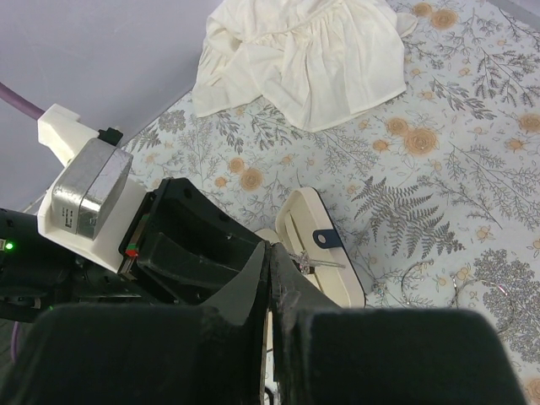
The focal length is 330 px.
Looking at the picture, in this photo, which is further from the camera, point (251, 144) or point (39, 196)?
point (39, 196)

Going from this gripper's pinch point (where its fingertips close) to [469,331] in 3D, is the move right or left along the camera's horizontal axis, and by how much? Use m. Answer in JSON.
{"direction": "right", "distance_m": 0.020}

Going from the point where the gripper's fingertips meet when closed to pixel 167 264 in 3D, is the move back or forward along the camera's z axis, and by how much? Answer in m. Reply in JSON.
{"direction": "forward", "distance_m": 0.048}

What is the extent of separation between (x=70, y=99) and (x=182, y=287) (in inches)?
21.23

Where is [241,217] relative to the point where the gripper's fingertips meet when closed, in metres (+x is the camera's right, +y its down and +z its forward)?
(-0.049, -0.001, 0.383)

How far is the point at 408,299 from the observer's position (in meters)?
0.42

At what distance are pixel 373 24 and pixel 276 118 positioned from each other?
8.26 inches

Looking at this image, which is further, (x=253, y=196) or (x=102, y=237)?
(x=253, y=196)

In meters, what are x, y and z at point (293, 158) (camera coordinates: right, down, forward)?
(0.033, -0.078, 0.535)

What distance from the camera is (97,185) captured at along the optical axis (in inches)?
6.54

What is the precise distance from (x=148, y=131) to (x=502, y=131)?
59.7cm

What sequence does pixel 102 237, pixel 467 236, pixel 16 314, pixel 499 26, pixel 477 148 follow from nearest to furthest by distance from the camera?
1. pixel 102 237
2. pixel 16 314
3. pixel 467 236
4. pixel 477 148
5. pixel 499 26

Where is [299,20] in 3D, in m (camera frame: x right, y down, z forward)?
(0.044, -0.310, 0.547)

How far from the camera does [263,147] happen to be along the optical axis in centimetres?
55.8

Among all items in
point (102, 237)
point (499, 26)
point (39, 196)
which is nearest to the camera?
point (102, 237)

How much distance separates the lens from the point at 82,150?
0.556 ft

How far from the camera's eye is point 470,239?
424 millimetres

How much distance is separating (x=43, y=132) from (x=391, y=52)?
0.49 m

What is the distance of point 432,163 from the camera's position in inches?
18.35

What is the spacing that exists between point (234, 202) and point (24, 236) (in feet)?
1.16

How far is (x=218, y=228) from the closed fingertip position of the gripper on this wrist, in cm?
8.9

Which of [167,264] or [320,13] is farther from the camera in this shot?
[320,13]

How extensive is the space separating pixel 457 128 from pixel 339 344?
0.52 metres

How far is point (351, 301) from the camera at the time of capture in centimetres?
33.6

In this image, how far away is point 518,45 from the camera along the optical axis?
477 millimetres

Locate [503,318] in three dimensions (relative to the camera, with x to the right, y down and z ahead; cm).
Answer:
(27.4, 13.4, 38.8)

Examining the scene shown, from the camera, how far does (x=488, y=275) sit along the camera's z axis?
406mm
